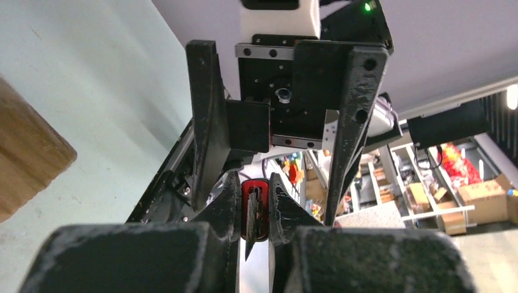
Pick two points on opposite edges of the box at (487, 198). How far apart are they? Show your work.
Real span ≈ 54.2 cm
Edges: (482, 182), (494, 222)
Span in pixels = √((494 - 482)² + (222 - 182)²) = 42 px
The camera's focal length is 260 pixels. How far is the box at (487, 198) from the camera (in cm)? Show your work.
Depth = focal length × real span / span in pixels = 260 × 54.2 / 42 = 335.5 cm
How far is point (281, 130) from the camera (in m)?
0.24
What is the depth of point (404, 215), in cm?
360.2
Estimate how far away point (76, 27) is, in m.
0.42
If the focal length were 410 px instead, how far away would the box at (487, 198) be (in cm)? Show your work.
Depth = focal length × real span / span in pixels = 410 × 54.2 / 42 = 529.1 cm
